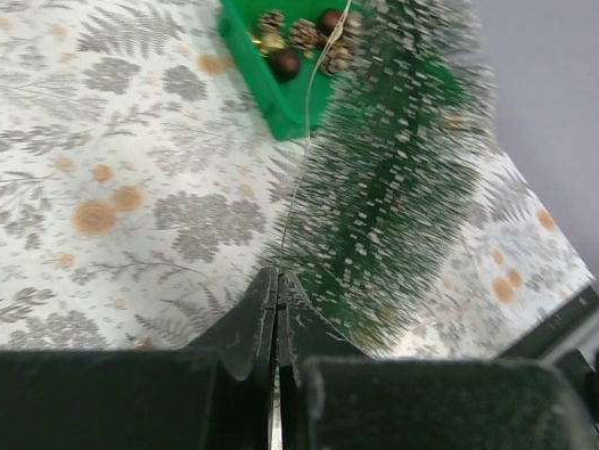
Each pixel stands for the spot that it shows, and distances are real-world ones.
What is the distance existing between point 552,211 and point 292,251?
0.758 m

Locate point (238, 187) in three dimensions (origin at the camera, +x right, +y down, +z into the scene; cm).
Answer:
(-7.5, -4.6, 53.9)

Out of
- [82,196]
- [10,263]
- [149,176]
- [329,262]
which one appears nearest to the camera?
[329,262]

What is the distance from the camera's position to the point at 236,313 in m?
0.100

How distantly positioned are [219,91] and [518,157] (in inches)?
23.43

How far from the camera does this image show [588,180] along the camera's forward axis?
78.4 centimetres

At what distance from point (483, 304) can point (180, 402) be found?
664mm

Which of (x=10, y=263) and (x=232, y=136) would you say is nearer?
(x=10, y=263)

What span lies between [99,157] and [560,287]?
27.93 inches

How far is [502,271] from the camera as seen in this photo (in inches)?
26.91

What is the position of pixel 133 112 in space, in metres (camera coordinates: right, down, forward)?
(-0.199, -0.135, 0.523)

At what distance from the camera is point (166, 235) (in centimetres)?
47.0

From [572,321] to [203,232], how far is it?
0.596 m

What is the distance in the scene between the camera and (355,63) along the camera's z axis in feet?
0.636

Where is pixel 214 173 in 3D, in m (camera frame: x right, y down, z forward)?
(-0.103, -0.062, 0.533)

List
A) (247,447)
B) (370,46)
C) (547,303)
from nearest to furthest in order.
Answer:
(247,447) → (370,46) → (547,303)

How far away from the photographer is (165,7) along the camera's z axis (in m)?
0.628

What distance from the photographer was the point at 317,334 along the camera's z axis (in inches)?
3.48

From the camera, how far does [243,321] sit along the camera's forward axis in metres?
0.095

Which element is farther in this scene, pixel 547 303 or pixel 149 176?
pixel 547 303

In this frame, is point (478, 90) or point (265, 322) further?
point (478, 90)

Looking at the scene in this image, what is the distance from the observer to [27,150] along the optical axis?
0.444 meters
